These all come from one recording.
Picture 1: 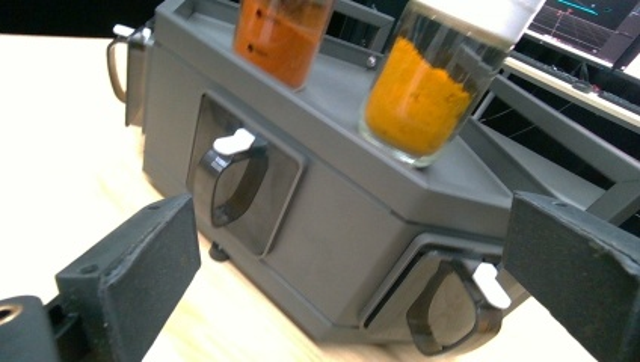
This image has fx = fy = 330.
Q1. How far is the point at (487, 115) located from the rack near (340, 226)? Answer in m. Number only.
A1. 2.034

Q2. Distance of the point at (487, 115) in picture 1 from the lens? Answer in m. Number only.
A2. 1.889

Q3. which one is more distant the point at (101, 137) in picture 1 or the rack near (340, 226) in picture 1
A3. point at (101, 137) in picture 1

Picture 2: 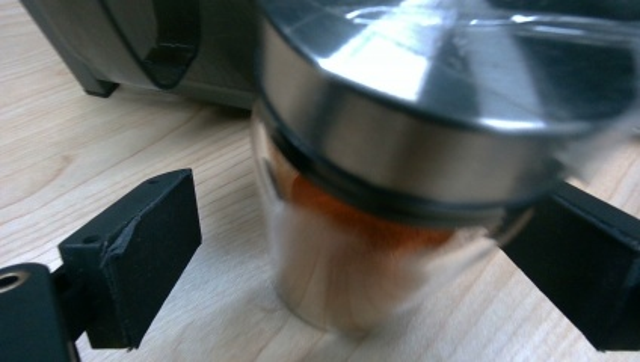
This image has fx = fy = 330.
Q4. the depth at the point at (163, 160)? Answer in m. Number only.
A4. 0.149

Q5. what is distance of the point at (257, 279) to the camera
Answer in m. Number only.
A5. 0.130

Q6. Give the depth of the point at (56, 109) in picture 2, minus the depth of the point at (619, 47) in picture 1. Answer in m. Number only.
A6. -1.221

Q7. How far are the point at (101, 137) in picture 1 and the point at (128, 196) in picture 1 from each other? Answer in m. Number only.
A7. 0.073

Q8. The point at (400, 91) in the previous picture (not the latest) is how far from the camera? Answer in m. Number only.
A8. 0.150

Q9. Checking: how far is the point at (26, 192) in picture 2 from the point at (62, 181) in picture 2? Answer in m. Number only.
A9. 0.013

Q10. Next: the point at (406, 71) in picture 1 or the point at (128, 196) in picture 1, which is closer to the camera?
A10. point at (406, 71) in picture 1

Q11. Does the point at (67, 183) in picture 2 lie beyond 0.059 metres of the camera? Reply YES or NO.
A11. YES

